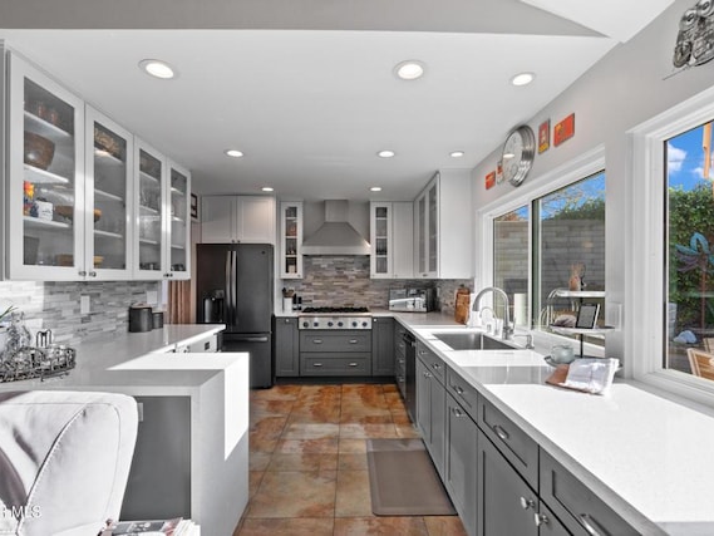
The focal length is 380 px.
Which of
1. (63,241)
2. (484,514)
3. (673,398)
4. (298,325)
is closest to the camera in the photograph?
(673,398)

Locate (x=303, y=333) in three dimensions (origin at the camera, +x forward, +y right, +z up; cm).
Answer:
(464, -65, -79)

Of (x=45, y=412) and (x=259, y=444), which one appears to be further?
(x=259, y=444)

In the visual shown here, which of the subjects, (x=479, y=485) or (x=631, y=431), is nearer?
(x=631, y=431)

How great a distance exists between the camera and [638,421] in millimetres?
1144

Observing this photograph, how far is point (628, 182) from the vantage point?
5.26 ft

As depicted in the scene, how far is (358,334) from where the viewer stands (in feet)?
15.3

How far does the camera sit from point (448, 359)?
208cm

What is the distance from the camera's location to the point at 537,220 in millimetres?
2697

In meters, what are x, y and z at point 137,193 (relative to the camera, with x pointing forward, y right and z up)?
(2.65, -1.52, 0.51)

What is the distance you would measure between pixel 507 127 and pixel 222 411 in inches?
94.1

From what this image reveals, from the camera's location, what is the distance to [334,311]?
16.1ft

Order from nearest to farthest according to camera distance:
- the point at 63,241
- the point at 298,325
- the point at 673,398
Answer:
the point at 673,398
the point at 63,241
the point at 298,325

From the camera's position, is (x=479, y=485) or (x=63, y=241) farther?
(x=63, y=241)

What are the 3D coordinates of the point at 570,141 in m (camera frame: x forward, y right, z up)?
(1.99, 1.10, 0.65)

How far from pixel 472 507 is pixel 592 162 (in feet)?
5.68

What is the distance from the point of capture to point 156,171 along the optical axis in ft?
9.84

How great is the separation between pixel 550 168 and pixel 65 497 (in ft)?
8.20

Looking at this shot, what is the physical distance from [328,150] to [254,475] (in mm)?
2380

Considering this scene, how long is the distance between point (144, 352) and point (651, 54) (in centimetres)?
272

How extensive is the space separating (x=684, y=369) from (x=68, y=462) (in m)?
2.06

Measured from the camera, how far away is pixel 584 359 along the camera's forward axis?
5.08ft

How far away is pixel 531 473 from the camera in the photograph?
119 centimetres
